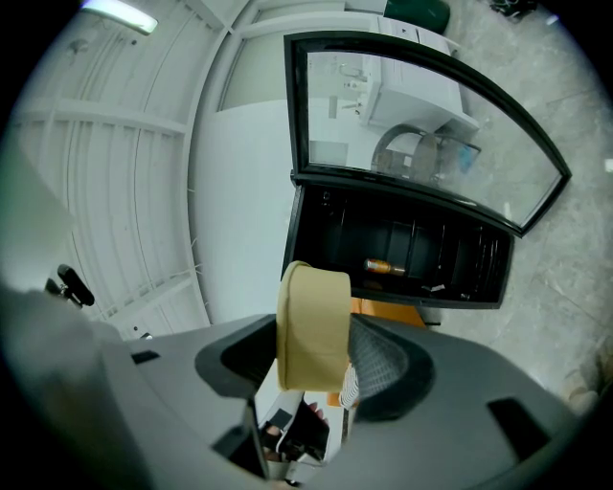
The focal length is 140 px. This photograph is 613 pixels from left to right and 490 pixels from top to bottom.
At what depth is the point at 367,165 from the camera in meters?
0.363

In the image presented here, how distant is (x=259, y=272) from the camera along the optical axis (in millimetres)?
1593

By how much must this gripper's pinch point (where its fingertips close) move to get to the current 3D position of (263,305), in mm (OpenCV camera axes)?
(-605, 734, 1637)

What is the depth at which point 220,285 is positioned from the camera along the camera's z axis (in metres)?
1.820

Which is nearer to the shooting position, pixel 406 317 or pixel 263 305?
pixel 406 317

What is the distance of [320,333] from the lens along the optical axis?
0.096 metres

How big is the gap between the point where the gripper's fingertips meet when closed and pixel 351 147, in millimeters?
412

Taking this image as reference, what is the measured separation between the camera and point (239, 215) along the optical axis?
1.429 m

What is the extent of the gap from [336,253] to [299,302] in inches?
26.51

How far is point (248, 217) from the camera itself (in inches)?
55.62

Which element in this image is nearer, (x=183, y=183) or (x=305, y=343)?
(x=305, y=343)

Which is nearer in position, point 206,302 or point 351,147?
point 351,147

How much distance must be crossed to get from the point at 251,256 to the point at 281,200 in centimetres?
71.3

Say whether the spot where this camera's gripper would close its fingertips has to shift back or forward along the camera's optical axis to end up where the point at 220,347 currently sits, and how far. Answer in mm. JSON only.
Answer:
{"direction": "back", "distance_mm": 54}

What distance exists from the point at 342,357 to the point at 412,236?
2.559ft

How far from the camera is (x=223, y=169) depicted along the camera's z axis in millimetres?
1317

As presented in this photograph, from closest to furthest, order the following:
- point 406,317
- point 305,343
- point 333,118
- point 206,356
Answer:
point 206,356
point 305,343
point 333,118
point 406,317

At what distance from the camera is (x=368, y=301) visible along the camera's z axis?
101.7cm

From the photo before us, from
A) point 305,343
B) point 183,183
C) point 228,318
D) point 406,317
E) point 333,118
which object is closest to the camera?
point 305,343

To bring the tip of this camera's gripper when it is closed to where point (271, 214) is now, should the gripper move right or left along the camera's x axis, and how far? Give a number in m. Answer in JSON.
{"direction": "left", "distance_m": 0.375}

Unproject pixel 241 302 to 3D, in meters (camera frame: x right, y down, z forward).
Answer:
(-0.964, 0.804, 1.820)

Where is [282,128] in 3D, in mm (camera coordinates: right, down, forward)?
(-265, -1066, 1093)

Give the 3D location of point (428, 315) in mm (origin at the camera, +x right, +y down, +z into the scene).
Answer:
(852, 509, 814)

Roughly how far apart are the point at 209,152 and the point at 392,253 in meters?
2.045

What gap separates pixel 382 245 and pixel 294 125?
2.159ft

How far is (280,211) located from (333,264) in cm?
83.0

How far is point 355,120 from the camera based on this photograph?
0.282 meters
